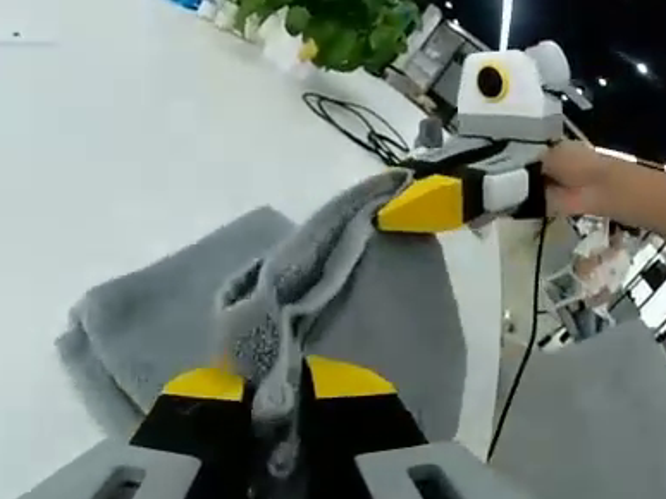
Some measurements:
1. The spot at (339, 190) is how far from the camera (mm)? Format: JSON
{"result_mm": 413}
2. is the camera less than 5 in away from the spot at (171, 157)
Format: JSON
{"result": false}
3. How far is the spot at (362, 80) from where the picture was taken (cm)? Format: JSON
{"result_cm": 123.7}
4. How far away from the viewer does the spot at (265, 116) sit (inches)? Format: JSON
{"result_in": 17.4}
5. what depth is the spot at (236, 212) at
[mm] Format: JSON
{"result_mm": 271}
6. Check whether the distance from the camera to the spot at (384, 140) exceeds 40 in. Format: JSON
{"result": false}
